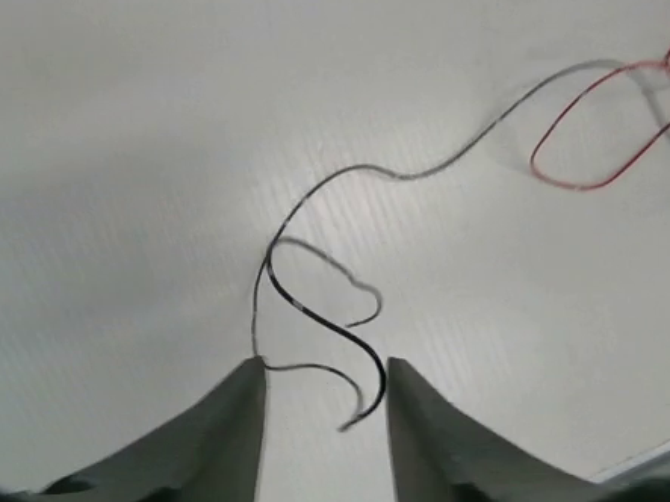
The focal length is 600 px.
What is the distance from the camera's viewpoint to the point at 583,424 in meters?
0.308

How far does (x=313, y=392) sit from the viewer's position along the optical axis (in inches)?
10.91

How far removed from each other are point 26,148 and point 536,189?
8.98 inches

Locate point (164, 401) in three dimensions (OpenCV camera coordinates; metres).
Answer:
(-0.080, 0.069, 0.264)

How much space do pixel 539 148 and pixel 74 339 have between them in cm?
23.1

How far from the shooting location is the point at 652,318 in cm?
31.0

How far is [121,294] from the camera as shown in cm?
25.8

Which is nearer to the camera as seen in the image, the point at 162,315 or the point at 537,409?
the point at 162,315

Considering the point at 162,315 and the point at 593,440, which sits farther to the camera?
the point at 593,440

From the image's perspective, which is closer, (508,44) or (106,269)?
(106,269)

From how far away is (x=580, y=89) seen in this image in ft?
0.957

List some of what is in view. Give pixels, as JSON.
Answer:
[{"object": "dark strand", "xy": [272, 269]}]

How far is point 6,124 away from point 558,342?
0.889 feet

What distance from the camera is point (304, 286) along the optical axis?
0.893 feet

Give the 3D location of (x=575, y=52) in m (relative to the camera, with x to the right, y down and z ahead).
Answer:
(0.111, -0.093, 0.290)

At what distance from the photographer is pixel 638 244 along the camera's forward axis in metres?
0.304

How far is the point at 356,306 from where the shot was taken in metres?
0.278

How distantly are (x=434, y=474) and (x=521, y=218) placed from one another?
0.747 ft
